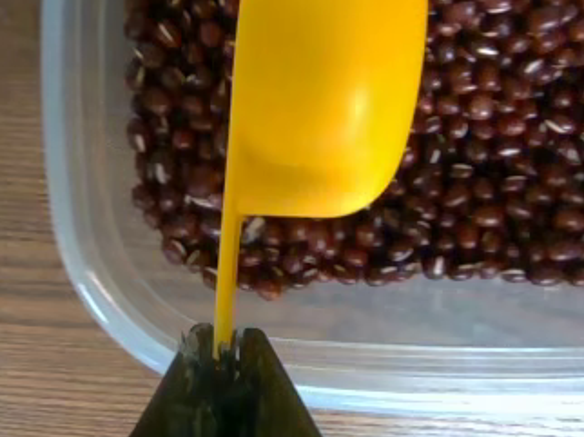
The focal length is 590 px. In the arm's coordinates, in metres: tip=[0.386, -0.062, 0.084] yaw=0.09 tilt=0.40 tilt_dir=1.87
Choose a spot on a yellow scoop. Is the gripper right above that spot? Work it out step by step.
Yellow scoop: pixel (334, 6)
Going straight down, the gripper lands at: (253, 273)
Error right in the image ~ 0.015 m
Error up in the image ~ 0.056 m
Image right, in the arm's axes = (cos(yaw), sin(yaw)) = (cos(0.09), sin(0.09)) = (0.996, 0.090)
Image up, in the arm's axes = (-sin(yaw), cos(yaw)) = (-0.090, 0.996)
Move = error right * image right + error up * image up = 0.015 * (0.996, 0.090) + 0.056 * (-0.090, 0.996) = (0.010, 0.057) m
New position = tip + move = (0.386, -0.062) + (0.010, 0.057) = (0.396, -0.005) m
Distance to move = sqrt(0.010**2 + 0.057**2) = 0.058 m
Lined up (within 0.02 m)? 0.058 >= 0.02, so no
